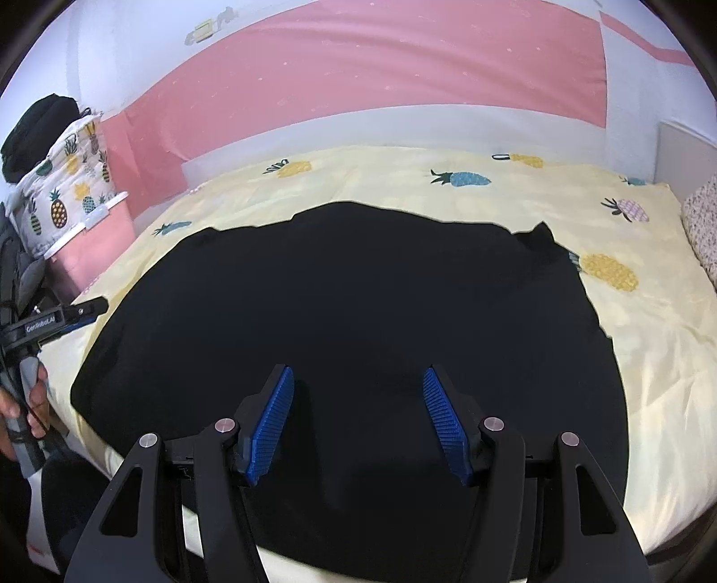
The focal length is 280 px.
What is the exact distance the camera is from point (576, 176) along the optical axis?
57.4cm

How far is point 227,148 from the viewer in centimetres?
89.6

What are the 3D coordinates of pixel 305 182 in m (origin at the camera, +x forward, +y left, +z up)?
(0.707, 0.140, 0.330)

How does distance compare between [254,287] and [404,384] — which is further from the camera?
[254,287]

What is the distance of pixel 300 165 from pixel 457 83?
0.581 metres

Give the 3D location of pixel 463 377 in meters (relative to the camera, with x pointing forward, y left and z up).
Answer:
(0.146, -0.062, -0.043)

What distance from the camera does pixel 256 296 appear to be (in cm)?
22.2

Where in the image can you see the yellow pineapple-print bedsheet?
[650,358]

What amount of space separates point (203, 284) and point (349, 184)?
1.645 ft

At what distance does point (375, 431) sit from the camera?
0.133m

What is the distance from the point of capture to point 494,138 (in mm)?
701

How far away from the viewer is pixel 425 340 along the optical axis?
0.168 meters

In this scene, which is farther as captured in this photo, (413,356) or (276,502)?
(413,356)

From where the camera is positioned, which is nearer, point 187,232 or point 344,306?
point 344,306

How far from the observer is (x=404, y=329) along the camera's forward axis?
176 mm

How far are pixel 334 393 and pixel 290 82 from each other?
98.8 cm

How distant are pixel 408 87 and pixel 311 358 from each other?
87.8cm

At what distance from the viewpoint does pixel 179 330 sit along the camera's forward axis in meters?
0.205
